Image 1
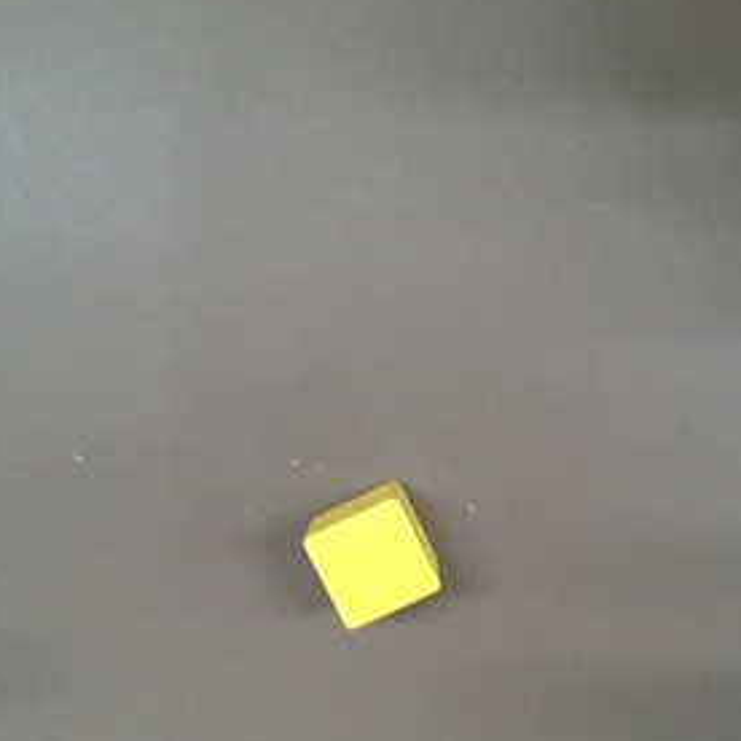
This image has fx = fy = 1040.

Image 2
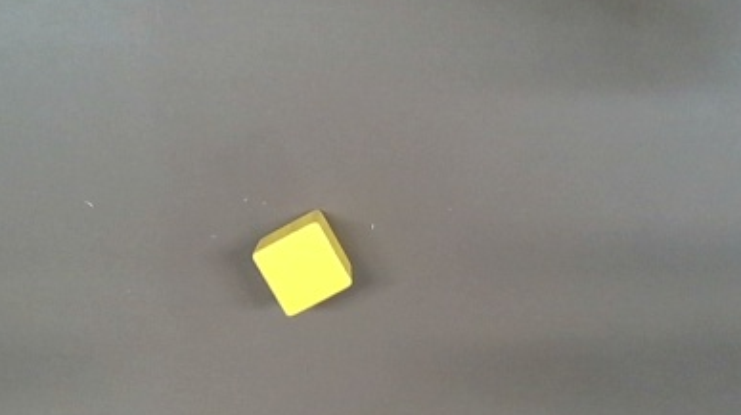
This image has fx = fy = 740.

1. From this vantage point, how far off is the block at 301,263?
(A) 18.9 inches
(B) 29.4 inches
(A)
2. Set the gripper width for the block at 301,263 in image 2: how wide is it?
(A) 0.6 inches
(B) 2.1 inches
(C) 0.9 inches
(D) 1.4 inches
(B)
